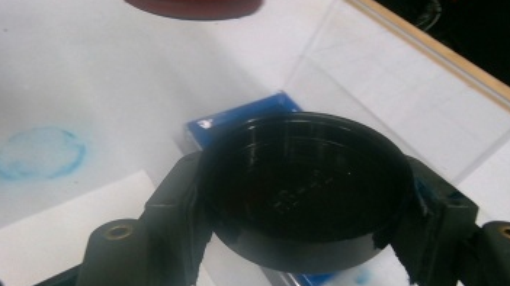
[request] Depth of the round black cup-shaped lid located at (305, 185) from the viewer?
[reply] 11.0 centimeters
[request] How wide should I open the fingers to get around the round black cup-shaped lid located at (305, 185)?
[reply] 5.6 centimeters
